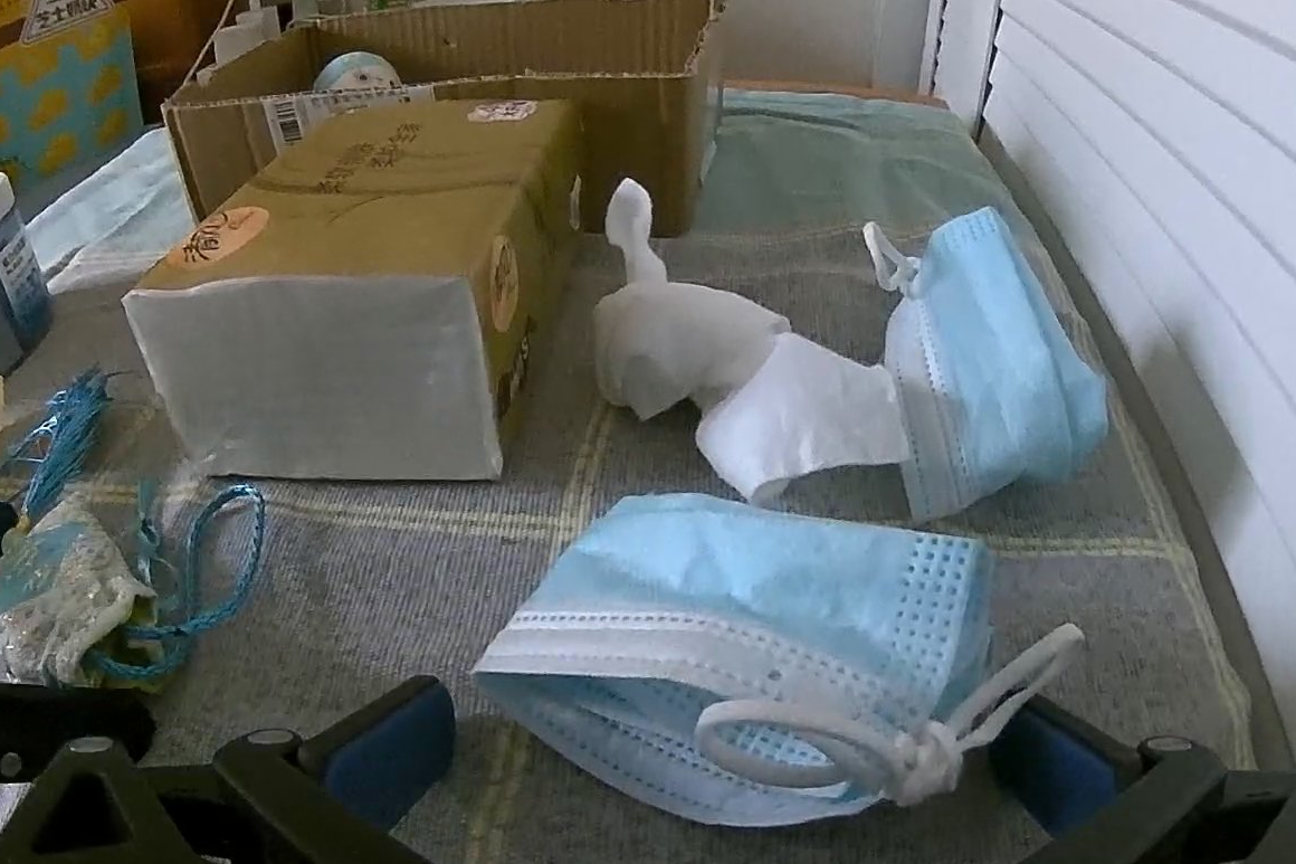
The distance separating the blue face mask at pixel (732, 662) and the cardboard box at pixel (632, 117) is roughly 211 mm.
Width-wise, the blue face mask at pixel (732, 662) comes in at 52 mm.
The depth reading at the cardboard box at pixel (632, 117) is 259 mm.
